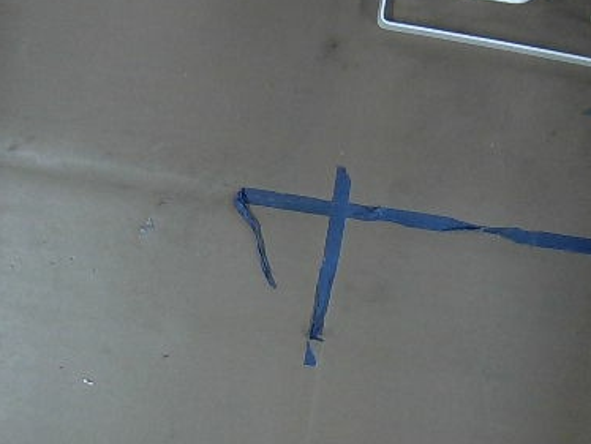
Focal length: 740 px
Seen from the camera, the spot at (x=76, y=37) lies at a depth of 45.1 centimeters.
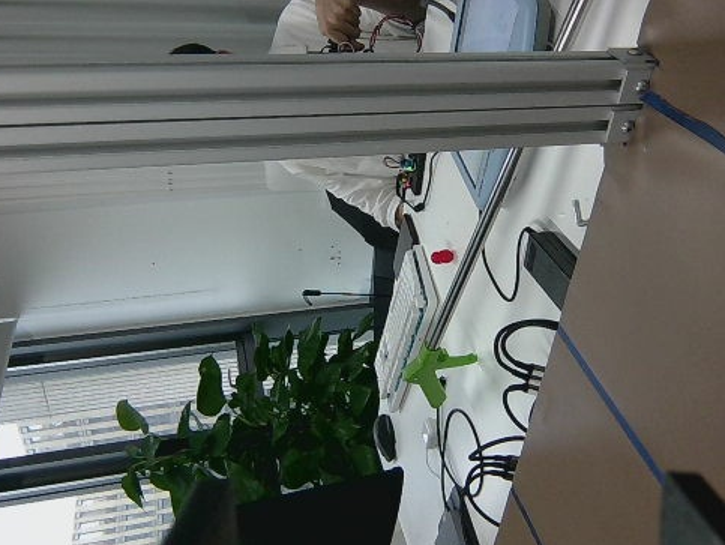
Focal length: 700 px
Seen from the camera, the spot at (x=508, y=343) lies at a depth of 93.2 centimeters.
